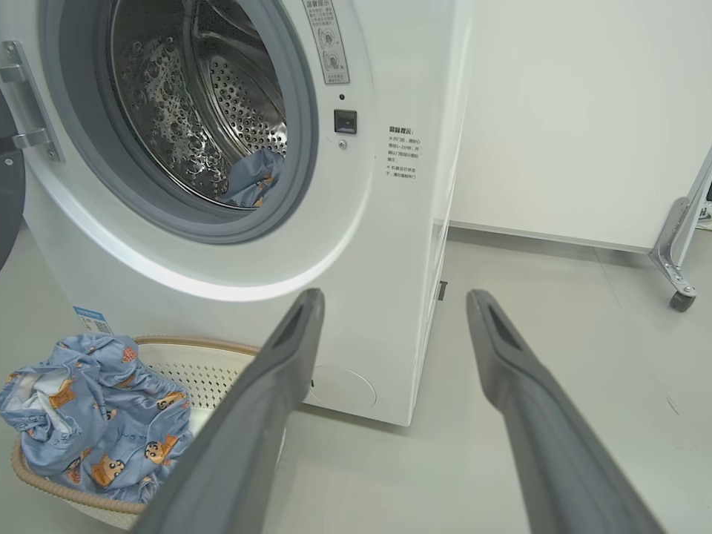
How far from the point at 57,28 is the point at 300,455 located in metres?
0.585

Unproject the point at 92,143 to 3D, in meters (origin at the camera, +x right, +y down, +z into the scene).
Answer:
(-0.316, -0.148, 0.463)

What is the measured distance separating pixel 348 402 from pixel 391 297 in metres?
0.213

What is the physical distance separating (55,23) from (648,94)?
1.035 metres

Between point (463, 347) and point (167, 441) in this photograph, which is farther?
point (463, 347)

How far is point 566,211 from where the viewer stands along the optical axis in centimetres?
95.8

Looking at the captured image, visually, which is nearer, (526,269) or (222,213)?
(222,213)

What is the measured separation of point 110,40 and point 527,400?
0.600m

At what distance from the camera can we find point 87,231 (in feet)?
1.672

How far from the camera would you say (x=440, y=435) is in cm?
54.2

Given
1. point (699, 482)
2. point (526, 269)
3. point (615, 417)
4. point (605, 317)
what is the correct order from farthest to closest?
point (526, 269) > point (605, 317) > point (615, 417) > point (699, 482)

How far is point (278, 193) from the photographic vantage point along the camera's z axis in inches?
16.01

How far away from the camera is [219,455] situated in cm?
6.2

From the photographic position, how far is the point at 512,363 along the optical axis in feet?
0.277

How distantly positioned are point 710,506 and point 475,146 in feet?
2.798

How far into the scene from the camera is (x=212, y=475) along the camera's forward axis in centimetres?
5.8

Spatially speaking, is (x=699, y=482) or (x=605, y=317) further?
(x=605, y=317)

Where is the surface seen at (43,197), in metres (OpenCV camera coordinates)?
(-0.411, -0.091, 0.503)

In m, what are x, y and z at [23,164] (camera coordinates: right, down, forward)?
(-0.396, -0.122, 0.456)

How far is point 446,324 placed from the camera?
78.5 cm

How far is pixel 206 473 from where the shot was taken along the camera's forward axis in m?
0.059

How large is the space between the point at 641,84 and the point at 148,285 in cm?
103.5

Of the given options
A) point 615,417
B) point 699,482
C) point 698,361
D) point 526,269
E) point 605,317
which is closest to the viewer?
point 699,482
